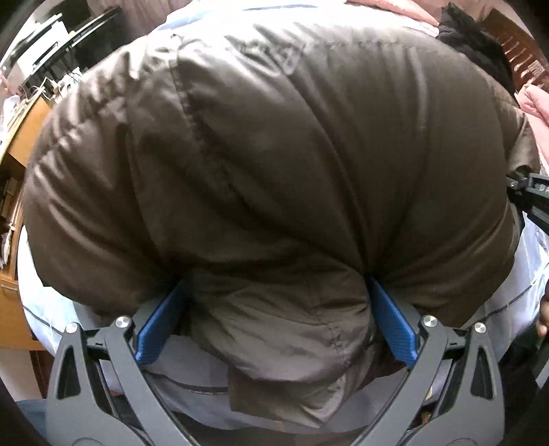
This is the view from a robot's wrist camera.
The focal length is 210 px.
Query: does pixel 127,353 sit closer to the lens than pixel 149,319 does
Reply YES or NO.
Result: YES
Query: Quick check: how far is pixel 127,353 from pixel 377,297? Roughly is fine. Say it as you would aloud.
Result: Eleven centimetres
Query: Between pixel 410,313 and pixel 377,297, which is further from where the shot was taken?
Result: Pixel 377,297
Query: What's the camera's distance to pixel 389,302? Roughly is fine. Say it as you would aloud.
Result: Eight centimetres
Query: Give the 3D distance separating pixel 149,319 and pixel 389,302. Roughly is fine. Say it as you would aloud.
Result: Eleven centimetres
